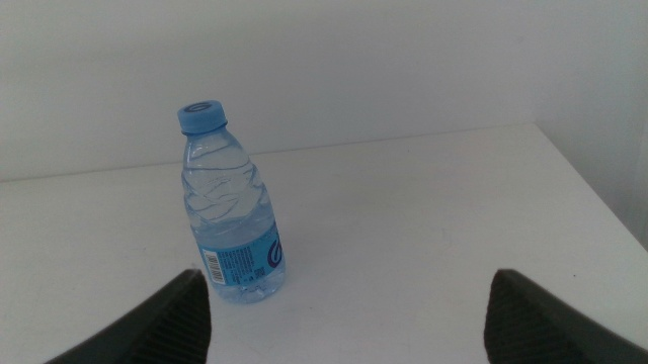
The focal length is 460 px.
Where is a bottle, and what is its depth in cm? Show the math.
Position in the image: (228, 205)
Edges: (199, 103), (255, 300)
Size in pixels = √((255 − 199)² + (300 − 103)²) = 205 px
Physical size ≈ 16.6 cm
Depth = focal length × physical size / size in pixels = 460 × 16.6 / 205 = 37.2 cm
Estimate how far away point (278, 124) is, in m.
0.641
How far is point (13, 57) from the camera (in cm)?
61.2
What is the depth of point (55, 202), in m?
0.601
